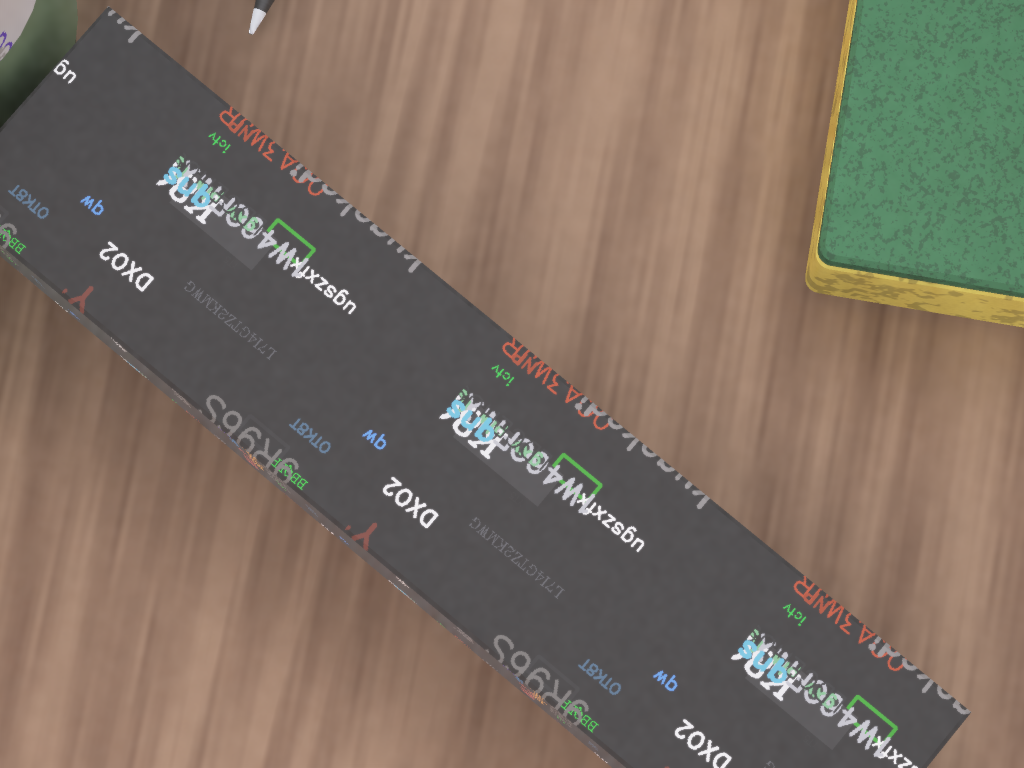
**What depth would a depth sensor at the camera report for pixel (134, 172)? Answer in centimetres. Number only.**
53

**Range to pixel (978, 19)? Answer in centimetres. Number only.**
54

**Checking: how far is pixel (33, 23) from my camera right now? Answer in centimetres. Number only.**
53

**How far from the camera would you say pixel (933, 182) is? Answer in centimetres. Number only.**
53

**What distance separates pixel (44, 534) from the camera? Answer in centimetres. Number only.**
55

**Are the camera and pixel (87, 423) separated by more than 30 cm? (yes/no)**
yes

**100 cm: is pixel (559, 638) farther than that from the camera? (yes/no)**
no

